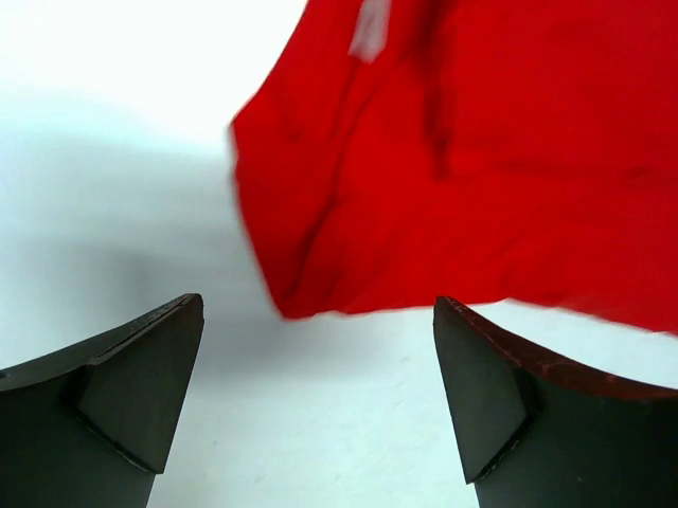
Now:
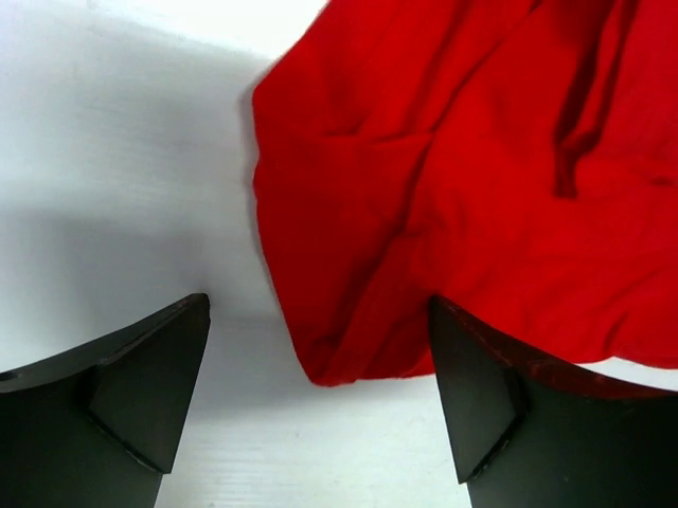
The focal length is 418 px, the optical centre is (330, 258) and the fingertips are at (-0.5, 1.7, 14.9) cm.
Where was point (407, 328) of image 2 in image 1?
[347, 278]
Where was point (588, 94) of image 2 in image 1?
[441, 105]
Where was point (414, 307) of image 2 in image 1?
[346, 262]
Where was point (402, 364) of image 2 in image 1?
[345, 306]
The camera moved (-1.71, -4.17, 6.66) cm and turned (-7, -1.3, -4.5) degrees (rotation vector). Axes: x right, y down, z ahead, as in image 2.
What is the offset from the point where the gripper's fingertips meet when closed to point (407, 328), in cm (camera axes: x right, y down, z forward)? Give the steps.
Same point in image 1: (347, 278)
Lens distortion: small
With the camera's turn undone = (347, 278) rotated by (7, 1.3, 4.5) degrees = (357, 229)
Parallax in y = 229 − 328 = -99 px
Pixels from centre = 229 − 258 = -29 px
Depth = (focal length × move down − pixels from centre × move ahead) / parallax = (418 × (-4.17) − (-29) × 6.66) / (-99) = (-1743.06 − (-193.14)) / (-99) = -1549.92 / (-99) = 15.7 cm
Right of the camera = (x − centre x) × depth / focal length = (407 − 330) × 15.7 / 418 = 2.9 cm
Down from the camera = (y − centre y) × depth / focal length = (328 − 258) × 15.7 / 418 = 2.6 cm
Offset = (right, down, depth) − fingertips = (2.9, 2.6, 15.7) − (-0.5, 1.7, 14.9) = (3.4, 0.9, 0.8) cm
Would closing now pinch that exact spot? maybe
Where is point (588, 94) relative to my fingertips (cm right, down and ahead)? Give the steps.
Same point in image 1: (441, 105)
Lens distortion: small
With the camera's turn undone = (441, 105) rotated by (7, 1.3, 4.5) degrees = (472, 53)
Parallax in x = 472 − 588 = -116 px
Pixels from centre = 472 − 330 = 142 px
Depth = (focal length × move right − pixels from centre × move ahead) / parallax = (418 × (-1.71) − 142 × 6.66) / (-116) = (-714.78 − 945.72) / (-116) = -1660.5 / (-116) = 14.3 cm
Right of the camera ≈ 9.0 cm
Down from the camera ≈ -5.7 cm
Offset = (right, down, depth) − fingertips = (9.0, -5.7, 14.3) − (-0.5, 1.7, 14.9) = (9.5, -7.4, -0.6) cm
Would closing now pinch that exact spot? no
